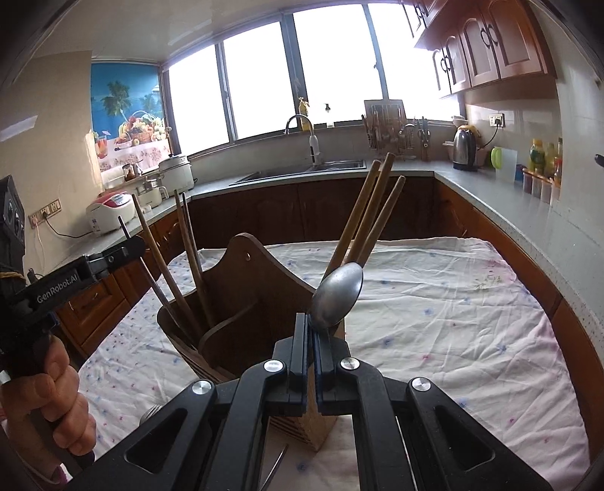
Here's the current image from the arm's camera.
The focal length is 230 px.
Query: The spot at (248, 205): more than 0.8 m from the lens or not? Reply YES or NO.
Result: YES
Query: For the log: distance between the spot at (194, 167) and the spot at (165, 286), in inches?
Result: approximately 71.6 in
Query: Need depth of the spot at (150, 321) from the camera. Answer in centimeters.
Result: approximately 37.2 cm
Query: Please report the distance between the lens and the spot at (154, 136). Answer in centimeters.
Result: approximately 160.6 cm
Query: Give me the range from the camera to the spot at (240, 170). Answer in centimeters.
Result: approximately 179.9 cm
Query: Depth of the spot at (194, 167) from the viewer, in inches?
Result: approximately 73.9 in
